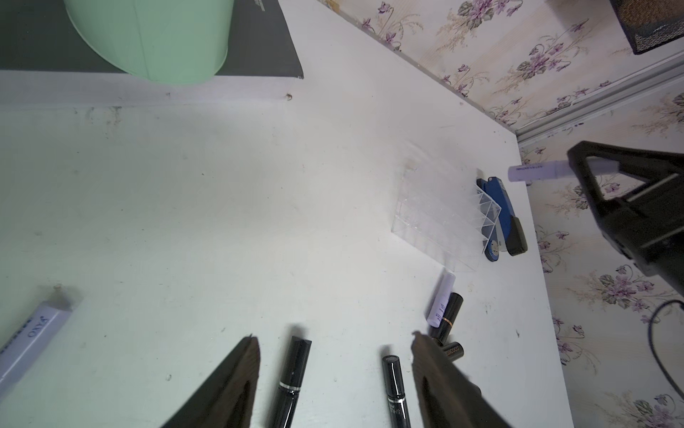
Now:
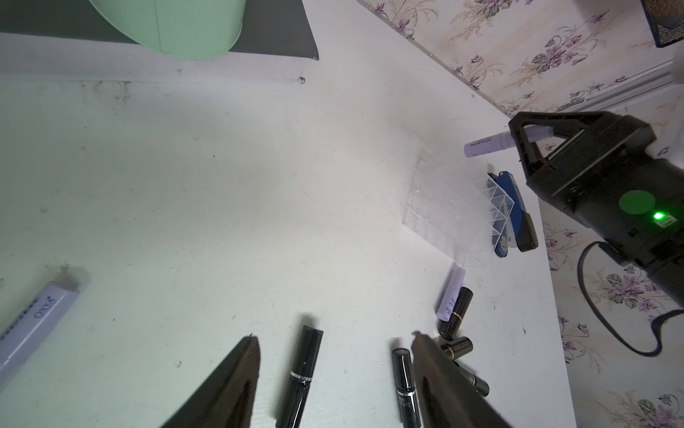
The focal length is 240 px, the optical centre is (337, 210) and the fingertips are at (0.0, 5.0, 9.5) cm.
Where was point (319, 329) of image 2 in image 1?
[307, 339]
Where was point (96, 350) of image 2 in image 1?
[88, 366]
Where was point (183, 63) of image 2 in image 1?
[172, 87]
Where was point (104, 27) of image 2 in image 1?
[95, 59]
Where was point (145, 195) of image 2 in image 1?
[136, 214]
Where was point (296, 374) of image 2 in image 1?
[285, 384]
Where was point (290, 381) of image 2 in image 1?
[279, 391]
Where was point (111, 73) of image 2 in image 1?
[102, 100]
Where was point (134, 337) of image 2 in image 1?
[125, 352]
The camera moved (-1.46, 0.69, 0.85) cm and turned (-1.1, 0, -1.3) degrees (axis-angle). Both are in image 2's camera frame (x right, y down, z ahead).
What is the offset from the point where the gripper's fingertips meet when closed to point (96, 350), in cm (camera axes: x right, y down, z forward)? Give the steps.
In image 1: (88, 366)
Lens distortion: small
Corrected for the turn = (88, 366) rotated by (1.1, 0, 1.3) degrees = (88, 354)
Parallax in x = 88 - 96 = -8 px, too small to triangulate
Depth ~ 16.0 cm
Right of the camera ~ -16.1 cm
Down from the camera ~ 8.8 cm
Offset = (right, down, depth) - fingertips = (-16.1, 8.8, 16.0) - (0.0, 5.0, 9.5) = (-16.1, 3.8, 6.5) cm
Is that point where the fingertips would close? no
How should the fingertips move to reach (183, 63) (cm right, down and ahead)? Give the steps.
In image 1: (172, 87)
Lens distortion: small
Corrected for the turn = (172, 87) rotated by (1.1, 0, 1.3) degrees = (173, 77)
Parallax in y = 77 - 63 = 14 px
Pixels from centre = 77 - 210 = -133 px
Depth = (focal length * move down - pixels from centre * move ahead) / parallax = (240 * 0.69 - (-133) * 0.85) / 14 = (165.6 - (-113.05)) / 14 = 278.65 / 14 = 19.9 cm
Right of the camera ~ -12.8 cm
Down from the camera ~ -11.5 cm
Offset = (right, down, depth) - fingertips = (-12.8, -11.5, 19.9) - (0.0, 5.0, 9.5) = (-12.8, -16.5, 10.4) cm
Is that point where the fingertips would close? no
